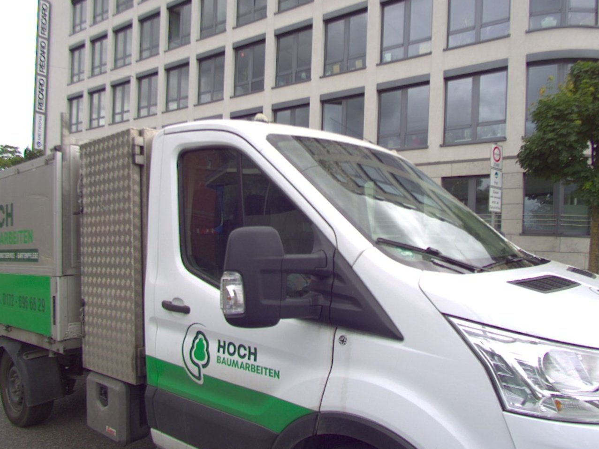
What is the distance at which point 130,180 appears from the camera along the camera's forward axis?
2.94 meters

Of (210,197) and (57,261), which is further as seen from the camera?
(57,261)

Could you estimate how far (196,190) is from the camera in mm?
2643

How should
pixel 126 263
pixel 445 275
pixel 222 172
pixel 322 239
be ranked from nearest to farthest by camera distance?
pixel 445 275
pixel 222 172
pixel 322 239
pixel 126 263

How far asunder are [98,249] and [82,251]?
0.10 meters

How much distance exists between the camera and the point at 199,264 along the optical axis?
3.58 metres

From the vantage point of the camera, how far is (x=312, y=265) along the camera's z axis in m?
2.53

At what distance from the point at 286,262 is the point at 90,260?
56.3 inches

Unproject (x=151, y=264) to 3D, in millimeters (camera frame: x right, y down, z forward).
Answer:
(-1101, 288, 3480)

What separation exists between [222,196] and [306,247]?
22.8 inches

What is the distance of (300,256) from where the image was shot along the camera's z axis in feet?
8.34

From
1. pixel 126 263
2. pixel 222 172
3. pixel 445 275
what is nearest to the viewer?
pixel 445 275

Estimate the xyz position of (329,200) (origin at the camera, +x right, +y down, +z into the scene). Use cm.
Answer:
(24, -19, 379)

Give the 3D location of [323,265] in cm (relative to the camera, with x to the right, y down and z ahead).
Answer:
(13, 22, 253)

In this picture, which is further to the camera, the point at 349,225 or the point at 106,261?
the point at 349,225

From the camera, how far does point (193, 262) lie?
344 cm

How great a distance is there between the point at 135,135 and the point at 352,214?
182 cm

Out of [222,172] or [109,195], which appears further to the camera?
[109,195]

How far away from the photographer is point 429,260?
9.93 ft

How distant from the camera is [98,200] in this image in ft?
10.3

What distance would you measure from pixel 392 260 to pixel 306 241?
65cm

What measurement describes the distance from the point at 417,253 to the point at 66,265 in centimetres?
245

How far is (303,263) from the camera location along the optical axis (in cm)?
252
